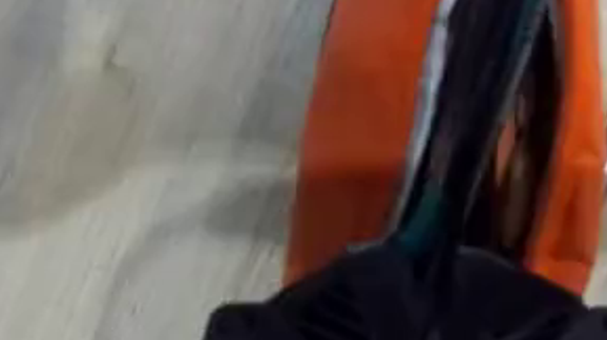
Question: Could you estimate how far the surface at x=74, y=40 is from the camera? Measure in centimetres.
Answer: around 30.8 centimetres

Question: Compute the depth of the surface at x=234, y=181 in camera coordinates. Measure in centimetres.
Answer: around 30.4 centimetres

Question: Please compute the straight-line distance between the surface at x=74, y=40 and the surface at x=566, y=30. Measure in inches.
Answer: around 7.5 inches

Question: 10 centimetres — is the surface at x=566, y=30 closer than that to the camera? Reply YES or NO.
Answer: NO

